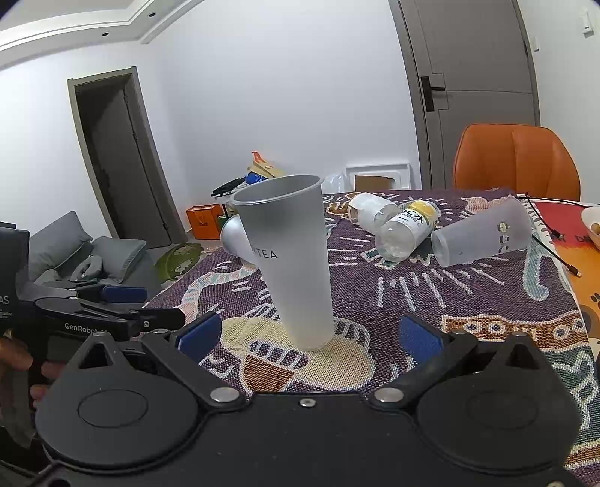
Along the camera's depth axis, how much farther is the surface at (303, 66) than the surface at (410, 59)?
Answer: approx. 0.32 m
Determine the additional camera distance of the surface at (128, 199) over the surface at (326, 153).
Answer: approx. 0.76 m
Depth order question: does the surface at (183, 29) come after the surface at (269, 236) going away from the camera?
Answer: yes
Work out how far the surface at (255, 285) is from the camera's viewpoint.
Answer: approx. 0.45 m
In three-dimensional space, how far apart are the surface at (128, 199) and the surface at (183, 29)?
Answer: approx. 1.96 m
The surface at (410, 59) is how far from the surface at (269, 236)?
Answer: approx. 1.77 m
